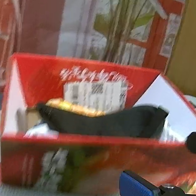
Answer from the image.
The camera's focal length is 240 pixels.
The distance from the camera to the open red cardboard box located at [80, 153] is 10.1 in.
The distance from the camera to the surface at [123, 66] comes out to 18.6 in.
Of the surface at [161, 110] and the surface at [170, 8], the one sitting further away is the surface at [170, 8].
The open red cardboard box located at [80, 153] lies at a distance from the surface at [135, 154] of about 2.7 in.
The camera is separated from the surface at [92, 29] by 26.1 in.
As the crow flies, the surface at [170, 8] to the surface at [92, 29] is 10.9 in.
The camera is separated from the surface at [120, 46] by 28.3 in.
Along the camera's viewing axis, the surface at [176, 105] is 16.7 in out.
